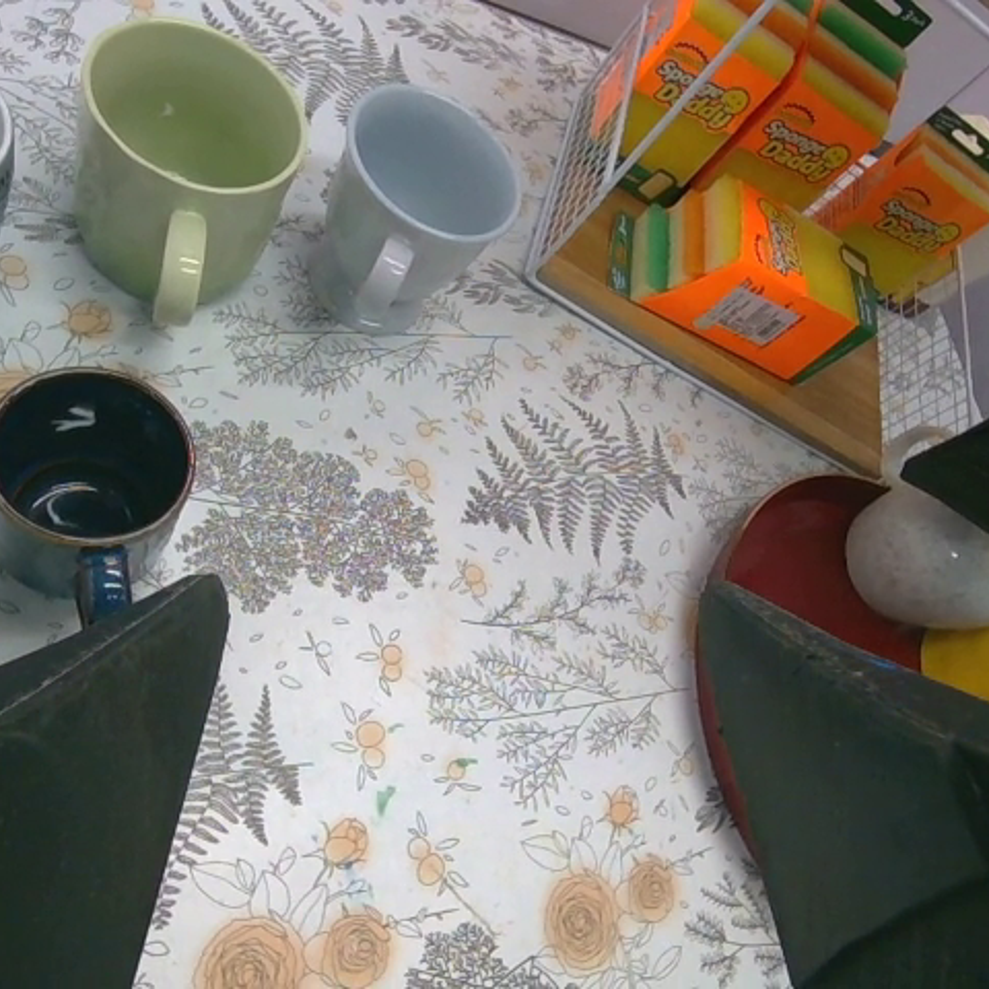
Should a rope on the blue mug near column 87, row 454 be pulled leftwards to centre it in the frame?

No

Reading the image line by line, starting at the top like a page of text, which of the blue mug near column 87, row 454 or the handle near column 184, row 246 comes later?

The blue mug

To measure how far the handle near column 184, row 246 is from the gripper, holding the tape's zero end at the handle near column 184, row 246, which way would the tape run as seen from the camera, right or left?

Right

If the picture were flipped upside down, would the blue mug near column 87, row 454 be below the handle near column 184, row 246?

No

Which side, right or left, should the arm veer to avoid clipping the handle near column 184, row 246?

Right

